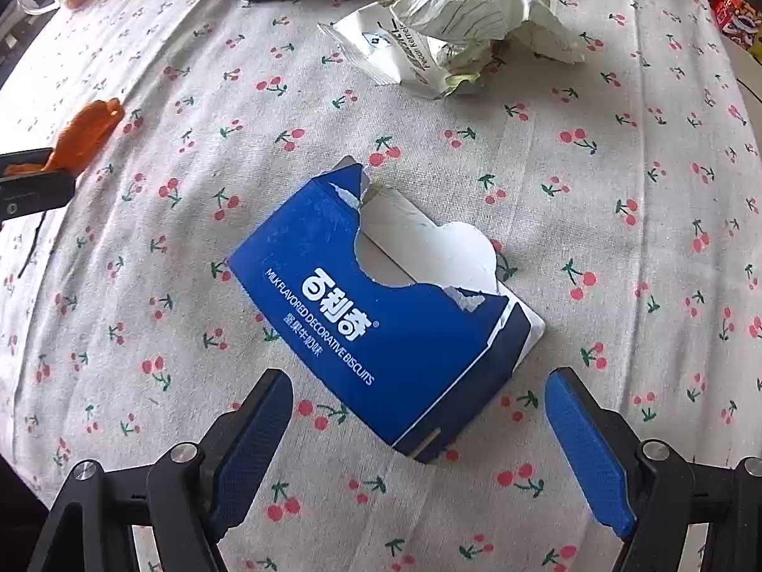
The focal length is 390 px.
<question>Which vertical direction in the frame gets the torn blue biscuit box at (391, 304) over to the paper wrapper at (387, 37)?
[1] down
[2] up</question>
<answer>2</answer>
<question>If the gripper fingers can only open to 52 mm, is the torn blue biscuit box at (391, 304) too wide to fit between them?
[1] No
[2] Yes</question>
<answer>2</answer>
